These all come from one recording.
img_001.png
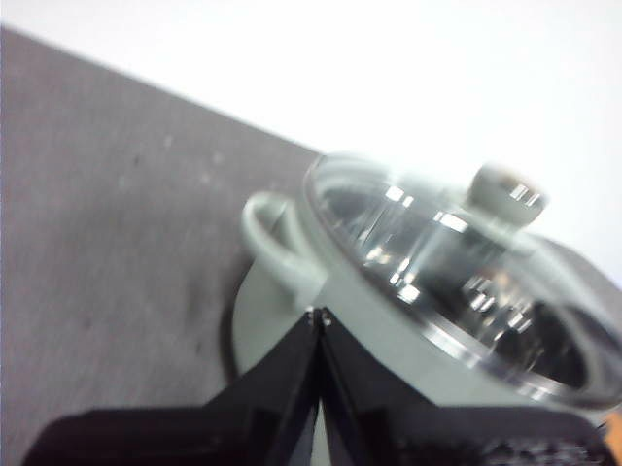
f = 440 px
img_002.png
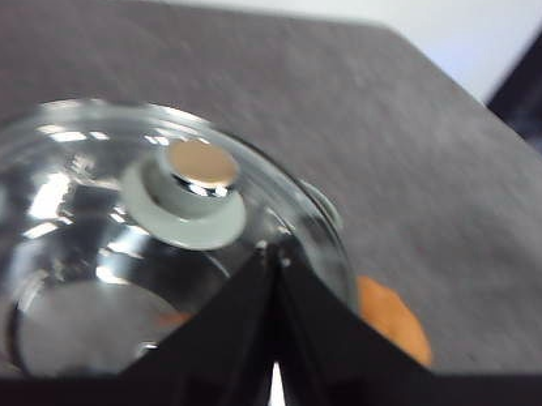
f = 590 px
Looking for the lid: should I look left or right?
left

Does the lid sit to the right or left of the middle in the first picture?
right

